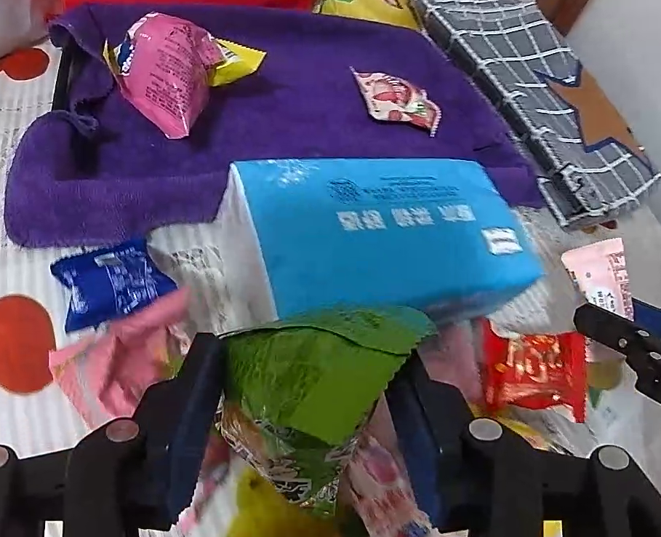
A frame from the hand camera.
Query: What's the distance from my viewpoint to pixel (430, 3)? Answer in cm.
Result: approx. 40.1 centimetres
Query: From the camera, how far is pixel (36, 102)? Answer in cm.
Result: approx. 25.2 centimetres
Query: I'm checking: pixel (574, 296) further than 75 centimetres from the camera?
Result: no
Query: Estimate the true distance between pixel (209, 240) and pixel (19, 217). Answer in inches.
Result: approx. 4.2 inches
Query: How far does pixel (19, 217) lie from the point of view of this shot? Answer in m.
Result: approx. 0.187 metres
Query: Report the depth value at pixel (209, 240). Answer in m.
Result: approx. 0.238 metres
